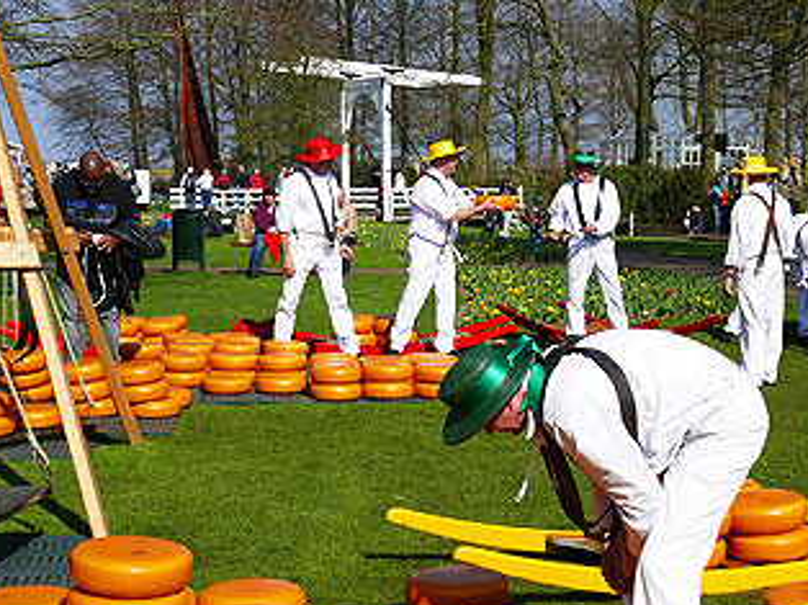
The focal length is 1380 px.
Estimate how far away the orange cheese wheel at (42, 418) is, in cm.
1105.5
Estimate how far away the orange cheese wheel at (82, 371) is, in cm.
1163.7
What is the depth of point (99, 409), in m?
11.648
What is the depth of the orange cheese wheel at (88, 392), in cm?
1165.6
